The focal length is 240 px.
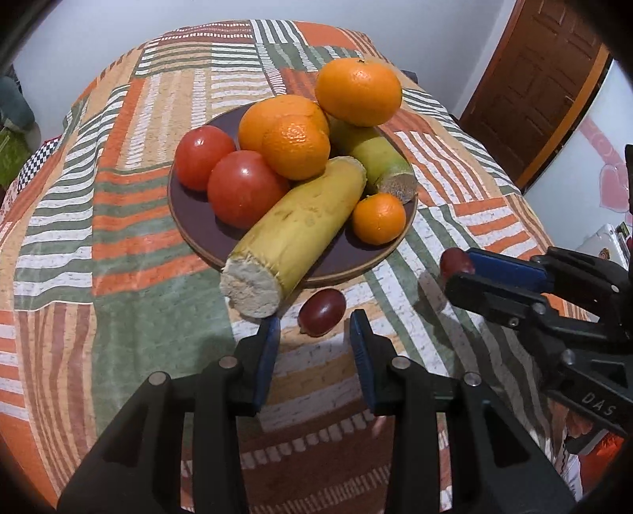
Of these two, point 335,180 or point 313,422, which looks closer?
point 313,422

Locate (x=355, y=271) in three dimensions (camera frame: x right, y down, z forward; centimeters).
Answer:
(2.2, 0.9, 13.9)

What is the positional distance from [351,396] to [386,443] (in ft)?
0.110

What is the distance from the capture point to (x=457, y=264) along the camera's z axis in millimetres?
107

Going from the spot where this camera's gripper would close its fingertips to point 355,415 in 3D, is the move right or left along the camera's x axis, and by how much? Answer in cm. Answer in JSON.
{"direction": "right", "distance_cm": 1.9}

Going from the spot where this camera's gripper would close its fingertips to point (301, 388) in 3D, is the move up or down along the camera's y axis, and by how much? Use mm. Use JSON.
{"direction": "down", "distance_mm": 31}

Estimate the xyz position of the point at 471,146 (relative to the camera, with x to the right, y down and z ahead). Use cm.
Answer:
(22.5, -15.9, 27.8)

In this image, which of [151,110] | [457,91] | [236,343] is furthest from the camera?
[457,91]

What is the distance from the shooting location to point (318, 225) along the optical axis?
112 millimetres

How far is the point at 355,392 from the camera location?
0.108m

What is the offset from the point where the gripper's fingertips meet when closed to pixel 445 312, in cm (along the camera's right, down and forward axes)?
(8.1, 0.1, 0.5)

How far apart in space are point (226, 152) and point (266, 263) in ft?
0.302

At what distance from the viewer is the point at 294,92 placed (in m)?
0.259

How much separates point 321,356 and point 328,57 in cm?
45.9

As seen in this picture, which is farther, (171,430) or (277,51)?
(277,51)

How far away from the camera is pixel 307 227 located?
109 mm

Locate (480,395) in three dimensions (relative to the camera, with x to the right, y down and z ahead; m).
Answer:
(0.051, 0.044, 0.054)

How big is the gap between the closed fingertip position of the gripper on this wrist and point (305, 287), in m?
0.019

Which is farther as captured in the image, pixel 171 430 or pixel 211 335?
pixel 211 335

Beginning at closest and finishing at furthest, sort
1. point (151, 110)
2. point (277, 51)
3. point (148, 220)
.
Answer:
point (148, 220), point (151, 110), point (277, 51)

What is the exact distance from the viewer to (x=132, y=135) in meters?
0.174

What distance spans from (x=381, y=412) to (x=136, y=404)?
0.254ft

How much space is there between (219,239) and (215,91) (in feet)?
0.729

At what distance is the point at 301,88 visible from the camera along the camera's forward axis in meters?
0.268

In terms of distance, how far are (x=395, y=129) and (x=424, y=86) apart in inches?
67.95

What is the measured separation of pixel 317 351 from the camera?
0.392 ft

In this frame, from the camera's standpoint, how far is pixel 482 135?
4.855 ft
